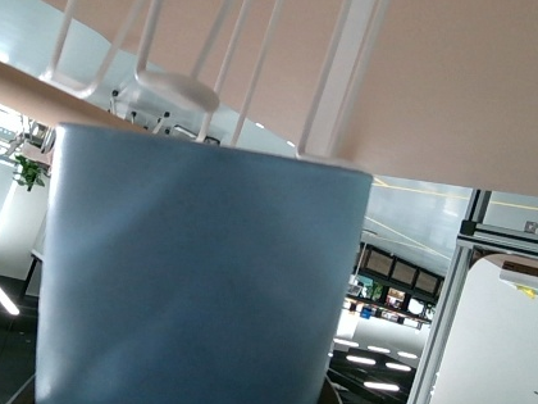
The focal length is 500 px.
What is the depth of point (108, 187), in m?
0.091
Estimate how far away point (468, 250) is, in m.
1.289
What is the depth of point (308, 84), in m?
0.541
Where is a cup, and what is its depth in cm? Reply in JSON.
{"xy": [190, 318], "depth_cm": 9.4}
